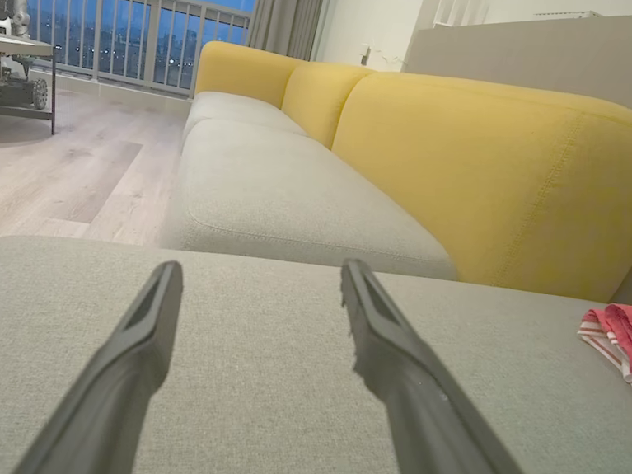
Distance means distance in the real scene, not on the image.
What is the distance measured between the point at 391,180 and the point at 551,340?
28.09 inches

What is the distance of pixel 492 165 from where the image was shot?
83.4cm

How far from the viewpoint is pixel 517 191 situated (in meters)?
0.774

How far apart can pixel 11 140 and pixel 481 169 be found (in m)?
1.926

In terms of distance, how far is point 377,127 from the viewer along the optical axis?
130.4 centimetres

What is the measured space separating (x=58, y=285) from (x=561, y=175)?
0.774 metres

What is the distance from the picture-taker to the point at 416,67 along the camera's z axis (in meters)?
1.748

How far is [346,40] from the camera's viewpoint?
2.495m

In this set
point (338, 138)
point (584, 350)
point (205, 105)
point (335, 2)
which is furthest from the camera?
point (335, 2)

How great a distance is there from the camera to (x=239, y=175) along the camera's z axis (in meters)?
0.860

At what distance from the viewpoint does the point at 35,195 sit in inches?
48.71

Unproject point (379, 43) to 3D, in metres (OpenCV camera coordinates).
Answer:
(0.328, -1.002, 2.071)

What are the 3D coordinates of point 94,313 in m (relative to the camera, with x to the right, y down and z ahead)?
(-0.194, 0.068, 0.334)

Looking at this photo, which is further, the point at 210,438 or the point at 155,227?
the point at 155,227

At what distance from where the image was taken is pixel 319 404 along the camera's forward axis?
0.316 meters

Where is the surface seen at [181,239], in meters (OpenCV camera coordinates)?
(-0.232, 0.005, 0.676)

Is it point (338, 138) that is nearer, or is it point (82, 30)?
point (338, 138)

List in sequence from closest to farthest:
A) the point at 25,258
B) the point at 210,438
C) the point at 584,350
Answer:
the point at 210,438 → the point at 25,258 → the point at 584,350

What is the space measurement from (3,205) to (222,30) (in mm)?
2625

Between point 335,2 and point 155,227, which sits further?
point 335,2

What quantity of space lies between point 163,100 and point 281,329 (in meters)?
3.115

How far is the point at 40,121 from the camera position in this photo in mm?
1994

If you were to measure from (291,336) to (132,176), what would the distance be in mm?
1473
